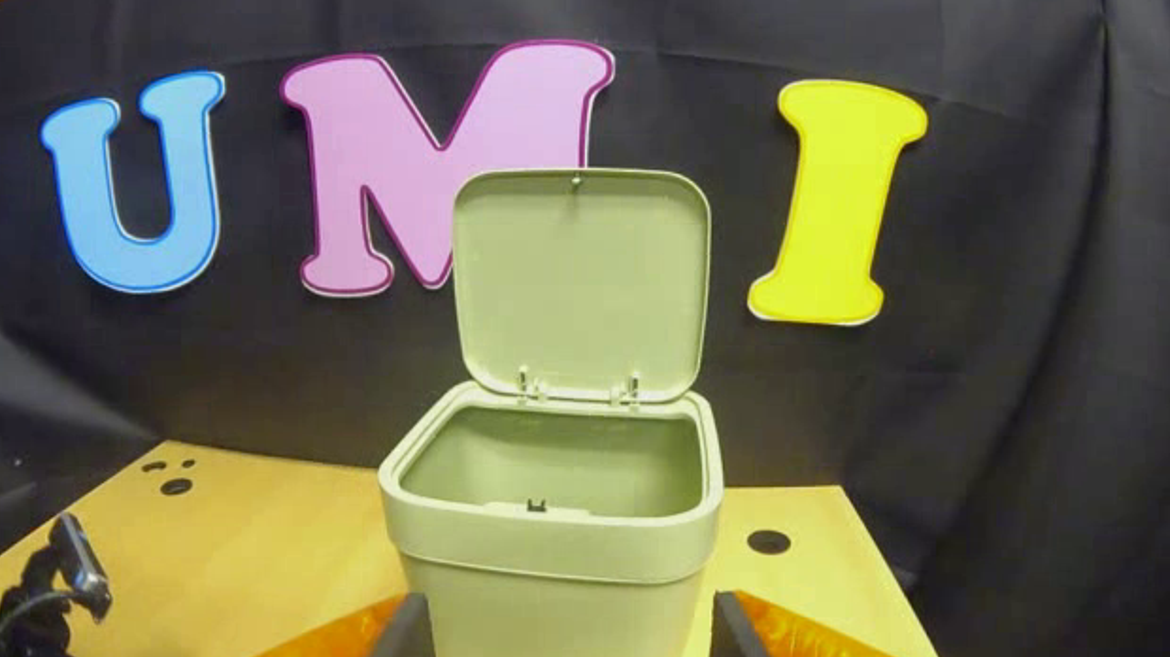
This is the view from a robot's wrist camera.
Please work out how wide the lid seen at (578, 238) is. Answer: 185 millimeters
Distance between the pale green plastic desktop bin seen at (551, 474) and the lid seen at (578, 238) please Answer: 227 millimeters
